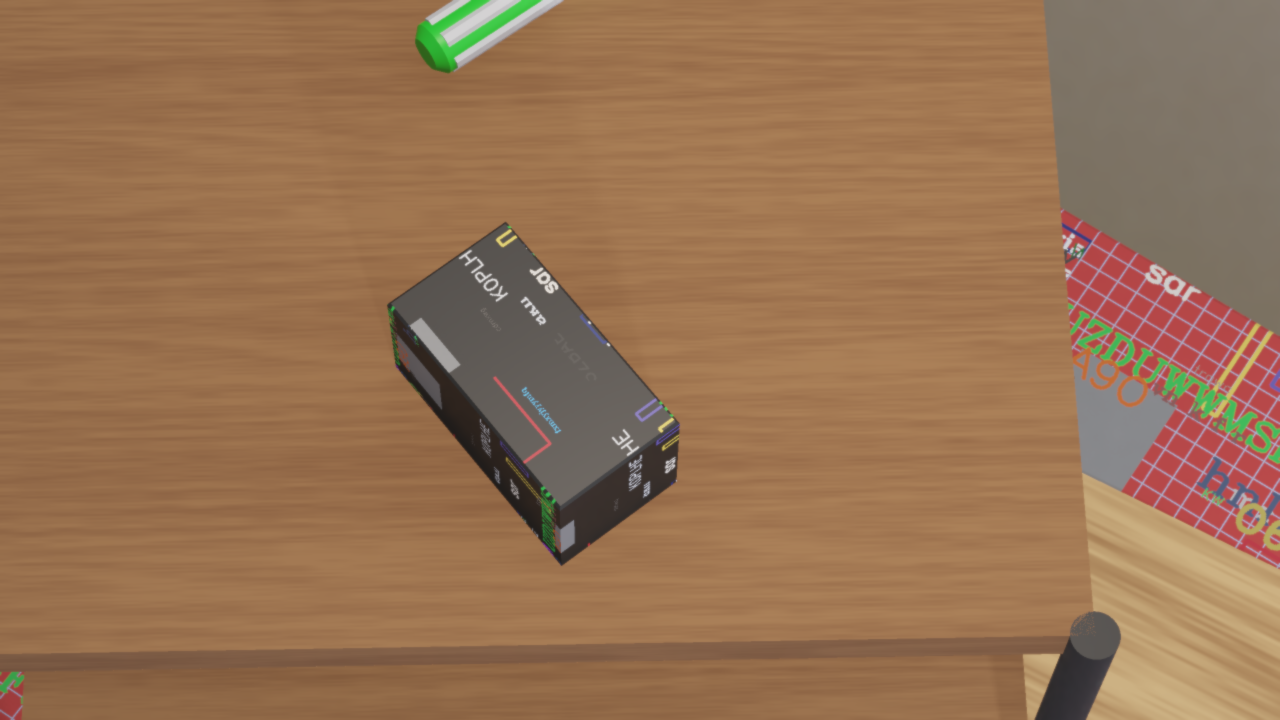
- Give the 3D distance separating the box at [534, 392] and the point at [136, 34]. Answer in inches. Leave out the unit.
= 7.2
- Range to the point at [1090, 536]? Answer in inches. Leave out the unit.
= 48.3
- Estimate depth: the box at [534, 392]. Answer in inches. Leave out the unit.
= 34.4
